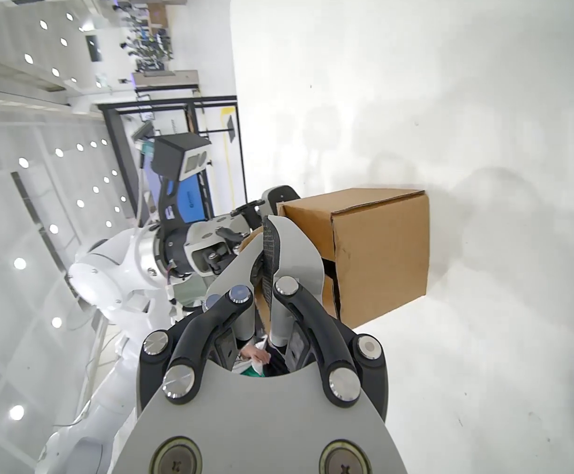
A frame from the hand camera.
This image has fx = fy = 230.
Quick one: depth of the carton seen at (381, 250)? Measure in metres. Answer in JSON. -> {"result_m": 0.15}
Report the depth value at point (496, 71). Measure in metres. Answer in JSON. -> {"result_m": 0.10}
distance from point (167, 201) to the carton seen at (381, 250)? Measure in metres. Answer in JSON. -> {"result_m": 0.22}
Tell me if point (91, 205) is beyond 10m from the camera. Answer in JSON. -> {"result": false}
Point (167, 201) or point (216, 56), which one's closer? Answer in JSON. -> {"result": "point (167, 201)"}
